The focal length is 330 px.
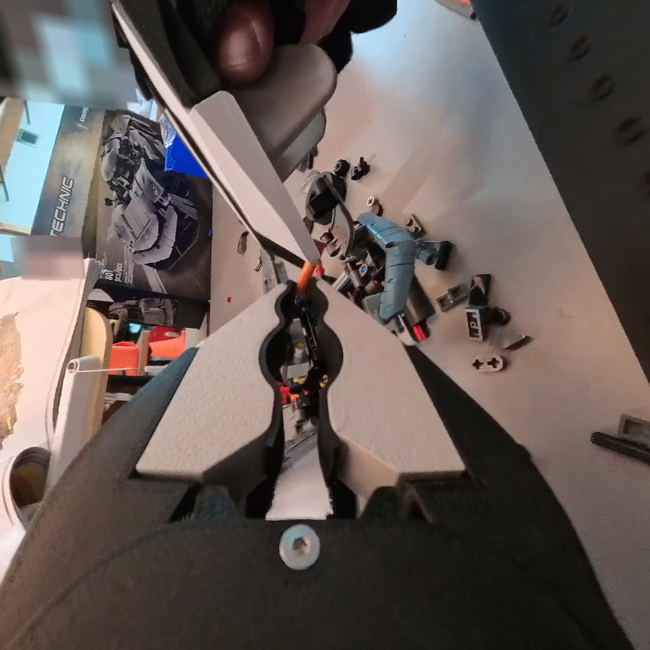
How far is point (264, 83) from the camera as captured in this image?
0.116 meters

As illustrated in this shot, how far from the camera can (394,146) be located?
23.5cm

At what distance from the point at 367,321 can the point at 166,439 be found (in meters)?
0.065

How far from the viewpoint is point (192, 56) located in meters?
0.099

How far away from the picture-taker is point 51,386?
0.982 feet

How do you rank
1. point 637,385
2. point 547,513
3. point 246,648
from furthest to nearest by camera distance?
point 637,385, point 547,513, point 246,648

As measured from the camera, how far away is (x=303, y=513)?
0.273 metres

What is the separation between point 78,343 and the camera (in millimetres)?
331

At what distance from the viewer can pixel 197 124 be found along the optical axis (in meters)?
0.104

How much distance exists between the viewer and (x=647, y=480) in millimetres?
118

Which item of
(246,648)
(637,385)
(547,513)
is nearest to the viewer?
(246,648)

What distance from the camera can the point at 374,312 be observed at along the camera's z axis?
20.1 cm

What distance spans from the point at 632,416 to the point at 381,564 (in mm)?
122

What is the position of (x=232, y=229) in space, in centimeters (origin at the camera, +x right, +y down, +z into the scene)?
(-15.1, -15.5, 51.7)

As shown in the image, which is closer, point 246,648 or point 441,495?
point 246,648

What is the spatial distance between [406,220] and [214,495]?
0.195 meters

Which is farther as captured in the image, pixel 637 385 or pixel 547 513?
pixel 637 385

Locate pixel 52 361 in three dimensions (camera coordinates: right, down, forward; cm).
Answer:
(-27.3, 3.6, 31.3)

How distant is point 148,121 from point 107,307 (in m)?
0.393

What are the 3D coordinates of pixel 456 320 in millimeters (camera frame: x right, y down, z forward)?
(69, -3, 182)

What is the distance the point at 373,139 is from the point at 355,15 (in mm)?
94

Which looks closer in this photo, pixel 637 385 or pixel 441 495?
pixel 441 495

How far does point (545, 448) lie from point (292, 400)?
142 mm
